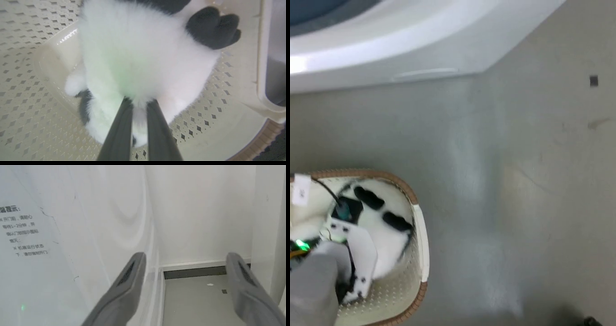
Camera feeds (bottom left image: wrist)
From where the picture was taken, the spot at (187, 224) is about 71 centimeters away.
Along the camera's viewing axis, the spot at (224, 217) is 67 centimeters out.
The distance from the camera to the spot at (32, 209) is 18 centimeters.
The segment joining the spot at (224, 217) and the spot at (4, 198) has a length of 63 centimeters.
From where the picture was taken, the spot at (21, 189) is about 17 centimeters away.
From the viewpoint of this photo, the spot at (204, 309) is 65 centimeters away.
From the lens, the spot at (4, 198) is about 18 centimeters away.
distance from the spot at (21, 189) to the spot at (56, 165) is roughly 4 centimeters
